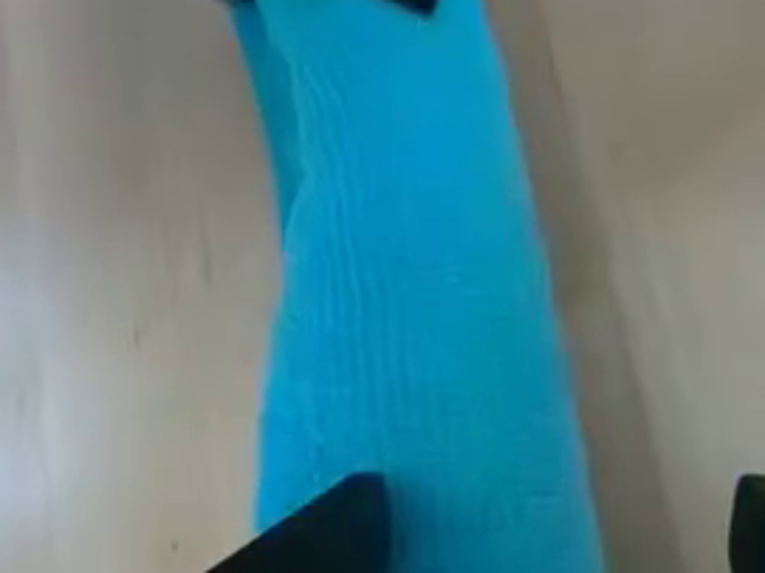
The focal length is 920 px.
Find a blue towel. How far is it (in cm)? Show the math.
Pixel: (416, 368)
Endpoints: (262, 412), (562, 353)
Size in the image = √((562 − 262)² + (412 − 353)²) = 306 px
Physical size ≈ 4.2 cm
Distance = focal length × physical size / size in the image = 920 × 4.2 / 306 = 12.6 cm
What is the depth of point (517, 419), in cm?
12.3
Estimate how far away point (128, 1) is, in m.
0.22
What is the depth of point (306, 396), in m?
0.12
